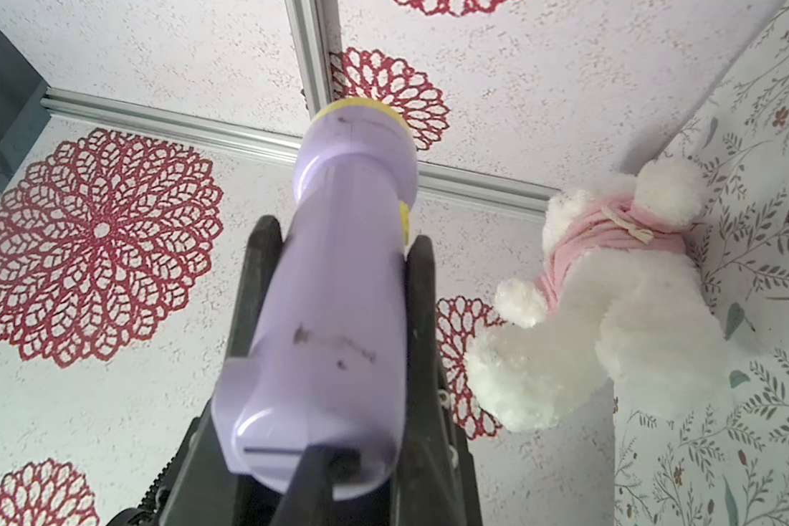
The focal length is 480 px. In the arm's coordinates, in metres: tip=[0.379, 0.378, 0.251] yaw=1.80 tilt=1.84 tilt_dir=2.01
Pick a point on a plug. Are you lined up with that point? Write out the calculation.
Plug: pixel (280, 433)
Going straight down, the gripper lands at: (369, 472)
Gap right in the image ≈ -0.004 m
Gap up in the image ≈ -0.012 m (measured in the arm's xy plane; from this camera angle, the point appears above the landing spot)
Image right, in the arm's axes = (cos(yaw), sin(yaw)) = (cos(1.80), sin(1.80)) = (-0.227, 0.974)
Image up, in the arm's axes = (-sin(yaw), cos(yaw)) = (-0.974, -0.227)
Move = gap right × image right + gap up × image up = -0.004 × (-0.227, 0.974) + (-0.012) × (-0.974, -0.227) = (0.013, -0.001) m
New position = tip + move = (0.379, 0.378) + (0.013, -0.001) = (0.392, 0.377) m
Distance to move = √(0.013² + (-0.001)²) = 0.013 m
Lined up (within 0.02 m)? 0.013 < 0.02, so yes
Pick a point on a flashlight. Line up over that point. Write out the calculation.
Flashlight: pixel (337, 298)
Going straight down, the gripper lands at: (369, 472)
Gap right in the image ≈ 0.021 m (measured in the arm's xy plane; from this camera angle, the point appears left of the landing spot)
Gap up in the image ≈ -0.020 m (measured in the arm's xy plane; from this camera angle, the point appears above the landing spot)
Image right, in the arm's axes = (cos(yaw), sin(yaw)) = (cos(1.80), sin(1.80)) = (-0.227, 0.974)
Image up, in the arm's axes = (-sin(yaw), cos(yaw)) = (-0.974, -0.227)
Move = gap right × image right + gap up × image up = 0.021 × (-0.227, 0.974) + (-0.020) × (-0.974, -0.227) = (0.015, 0.025) m
New position = tip + move = (0.379, 0.378) + (0.015, 0.025) = (0.394, 0.403) m
Distance to move = √(0.015² + 0.025²) = 0.029 m
Lined up to begin with (within 0.02 m)? 0.029 ≥ 0.02, so no
